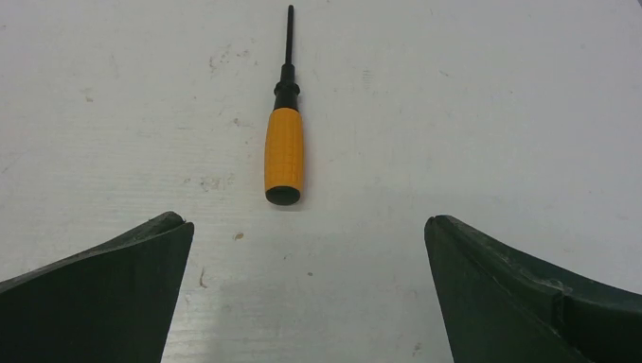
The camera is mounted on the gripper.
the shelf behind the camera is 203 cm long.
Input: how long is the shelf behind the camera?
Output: the shelf is 203 cm long.
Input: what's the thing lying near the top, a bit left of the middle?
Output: a screwdriver with a yellow-orange handle
Input: i need the depth for the screwdriver near (284, 141)
Use a full sentence.
Output: The range from the camera to the screwdriver near (284, 141) is 22.4 cm.
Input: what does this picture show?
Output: a screwdriver lying on a marked white surface, with two dark gripper fingers in the lower corners.
Input: Could you check if pixel (44, 107) is closer to the camera than 20 cm?
Output: no
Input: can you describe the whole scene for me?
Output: a screwdriver with a yellow-orange and black handle lies on a white, scuffed surface with its tip pointing away. two dark gripper fingers reach in from the lower left and lower right corners. the rest of the surface is mostly bare apart from some small marks and stains.
